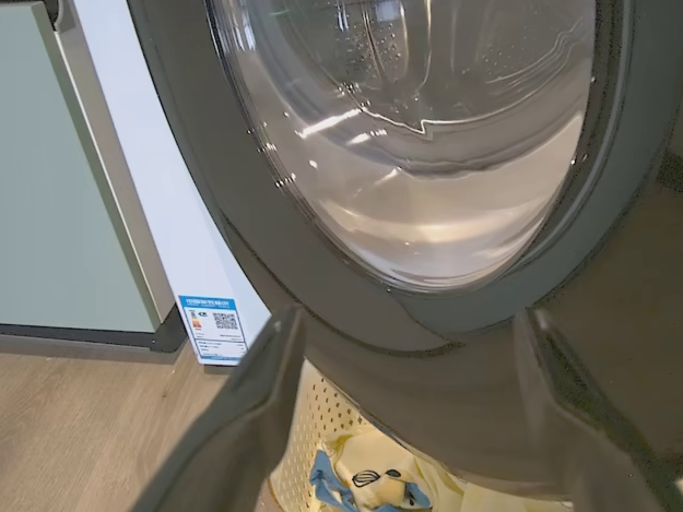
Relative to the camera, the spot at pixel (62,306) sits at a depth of 0.700m.
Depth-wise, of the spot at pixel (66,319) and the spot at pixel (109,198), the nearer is the spot at pixel (109,198).
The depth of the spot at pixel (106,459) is 0.674m.
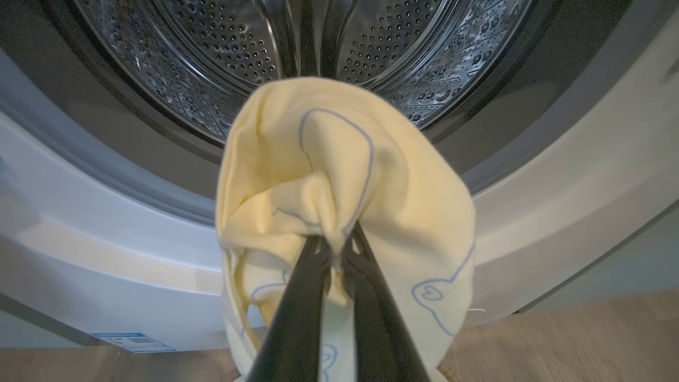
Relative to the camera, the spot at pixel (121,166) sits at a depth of 0.152m.
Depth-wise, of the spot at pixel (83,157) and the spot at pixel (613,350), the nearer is the spot at pixel (83,157).
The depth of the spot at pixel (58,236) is 0.180m.
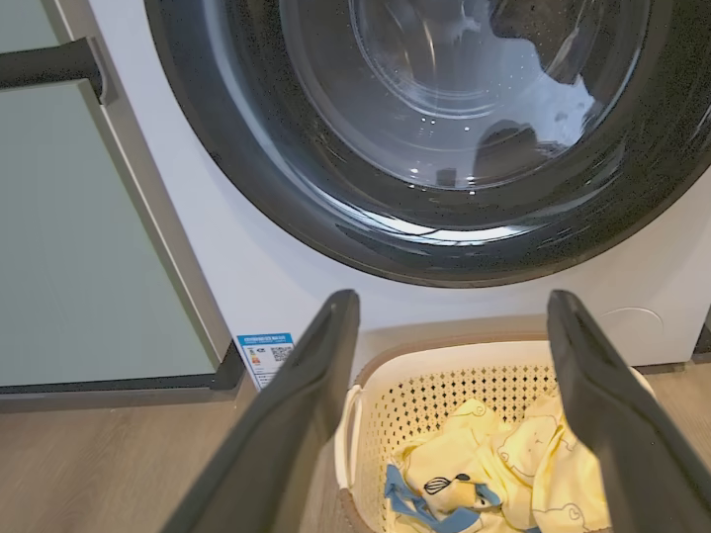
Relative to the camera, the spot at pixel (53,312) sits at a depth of 0.647m.
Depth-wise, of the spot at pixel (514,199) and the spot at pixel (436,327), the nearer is the spot at pixel (514,199).
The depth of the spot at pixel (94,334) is 0.665m.
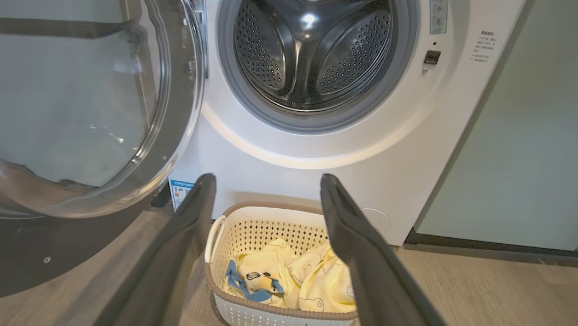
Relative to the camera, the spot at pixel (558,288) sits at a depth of 0.696m.
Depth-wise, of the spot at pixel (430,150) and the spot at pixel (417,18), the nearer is the spot at pixel (417,18).
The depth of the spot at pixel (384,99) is 0.501m.
